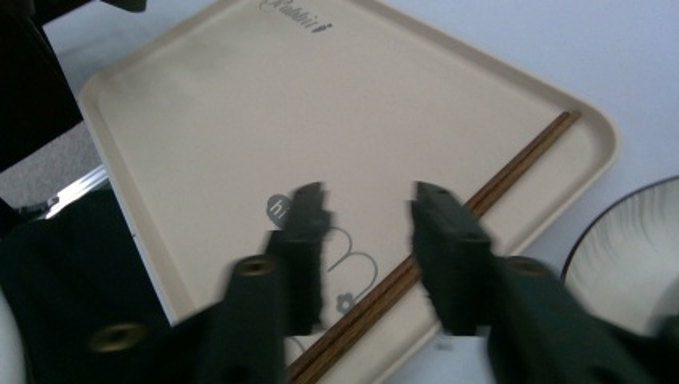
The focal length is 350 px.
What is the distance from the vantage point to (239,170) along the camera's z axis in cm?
25.5

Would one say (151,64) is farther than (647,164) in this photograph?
Yes

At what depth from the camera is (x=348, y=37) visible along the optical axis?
30.8cm

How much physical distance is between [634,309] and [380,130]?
16.8 cm

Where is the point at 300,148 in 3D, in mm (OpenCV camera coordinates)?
(-28, -32, 254)

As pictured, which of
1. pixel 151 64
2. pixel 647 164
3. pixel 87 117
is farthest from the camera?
pixel 151 64

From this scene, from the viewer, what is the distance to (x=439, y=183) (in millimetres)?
215

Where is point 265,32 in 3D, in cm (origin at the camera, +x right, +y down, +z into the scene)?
(-7.2, -15.6, 34.0)

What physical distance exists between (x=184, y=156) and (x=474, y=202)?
0.216 meters

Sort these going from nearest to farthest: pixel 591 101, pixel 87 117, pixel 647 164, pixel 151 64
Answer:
pixel 647 164, pixel 591 101, pixel 87 117, pixel 151 64

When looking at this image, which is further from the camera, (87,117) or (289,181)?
(87,117)

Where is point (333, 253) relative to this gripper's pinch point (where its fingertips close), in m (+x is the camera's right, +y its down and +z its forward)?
(-0.012, 0.030, 0.093)

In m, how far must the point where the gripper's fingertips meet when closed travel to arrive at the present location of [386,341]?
0.095

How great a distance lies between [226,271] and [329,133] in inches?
4.66

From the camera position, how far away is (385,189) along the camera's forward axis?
221 millimetres

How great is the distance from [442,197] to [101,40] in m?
0.458

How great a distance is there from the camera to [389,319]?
7.11 inches

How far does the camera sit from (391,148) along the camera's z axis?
23.7 cm

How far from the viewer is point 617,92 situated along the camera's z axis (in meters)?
0.226

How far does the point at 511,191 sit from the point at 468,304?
0.488ft

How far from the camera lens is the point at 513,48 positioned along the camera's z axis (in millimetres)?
264

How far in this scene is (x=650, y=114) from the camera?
213 mm

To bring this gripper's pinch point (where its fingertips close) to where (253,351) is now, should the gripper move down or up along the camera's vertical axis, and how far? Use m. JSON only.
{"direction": "down", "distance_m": 0.017}

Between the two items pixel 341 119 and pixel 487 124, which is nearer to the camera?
pixel 487 124

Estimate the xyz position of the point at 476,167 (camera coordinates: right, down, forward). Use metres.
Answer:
(0.085, -0.015, 0.216)

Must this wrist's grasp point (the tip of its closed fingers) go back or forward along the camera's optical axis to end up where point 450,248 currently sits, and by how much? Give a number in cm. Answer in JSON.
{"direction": "back", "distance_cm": 3.9}

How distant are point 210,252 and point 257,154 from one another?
7.9 centimetres
